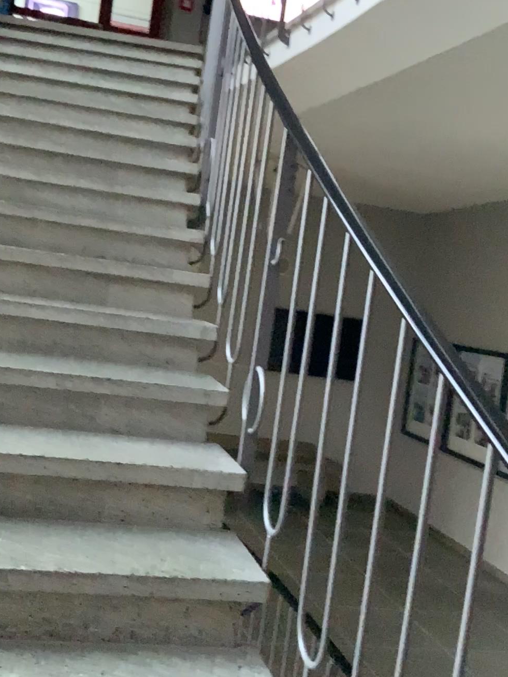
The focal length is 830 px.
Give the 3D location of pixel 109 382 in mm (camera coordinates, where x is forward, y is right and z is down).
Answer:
(2405, -422, 129)

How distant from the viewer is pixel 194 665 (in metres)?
1.71

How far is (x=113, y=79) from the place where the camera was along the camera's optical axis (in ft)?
15.3

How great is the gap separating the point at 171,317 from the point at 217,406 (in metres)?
0.50

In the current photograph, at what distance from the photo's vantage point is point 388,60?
4.10 meters

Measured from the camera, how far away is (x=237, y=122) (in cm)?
317

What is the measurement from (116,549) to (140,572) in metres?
0.13

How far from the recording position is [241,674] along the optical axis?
1.70m

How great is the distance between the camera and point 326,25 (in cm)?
418

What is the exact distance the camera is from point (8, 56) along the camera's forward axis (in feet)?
15.2

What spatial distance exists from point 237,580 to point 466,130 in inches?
150

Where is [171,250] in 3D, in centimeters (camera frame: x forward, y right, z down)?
(313, -31, -33)

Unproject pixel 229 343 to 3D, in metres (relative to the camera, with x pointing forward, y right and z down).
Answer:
(2.61, -0.08, 0.02)

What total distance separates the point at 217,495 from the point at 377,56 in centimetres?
280

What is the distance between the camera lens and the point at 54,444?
2.07 m

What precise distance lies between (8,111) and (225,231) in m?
1.72

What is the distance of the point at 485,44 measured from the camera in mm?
3636
